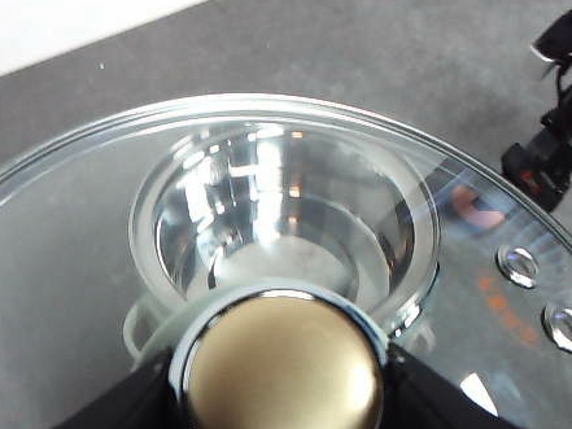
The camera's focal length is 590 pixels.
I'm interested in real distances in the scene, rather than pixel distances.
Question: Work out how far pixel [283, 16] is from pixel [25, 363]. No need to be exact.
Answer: I get 58 cm.

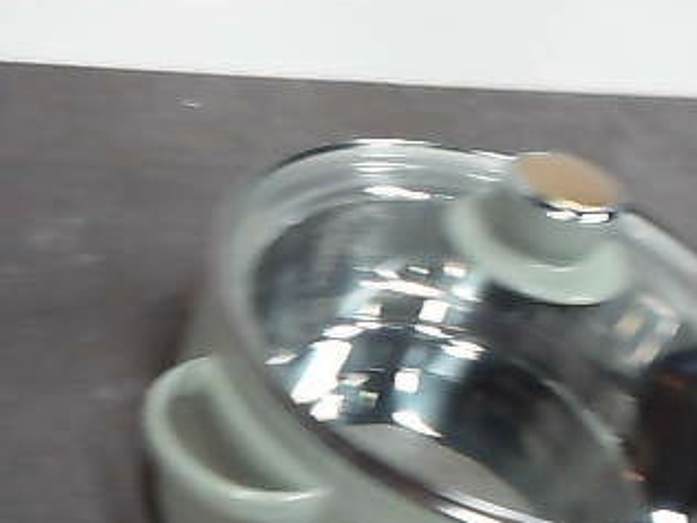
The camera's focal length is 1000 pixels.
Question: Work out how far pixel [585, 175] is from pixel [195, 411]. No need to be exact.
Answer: I get 16 cm.

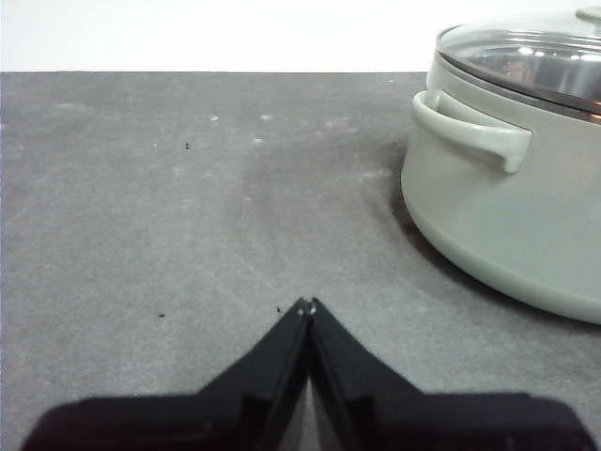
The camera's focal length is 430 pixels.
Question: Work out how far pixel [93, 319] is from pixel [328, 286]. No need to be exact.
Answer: I get 15 cm.

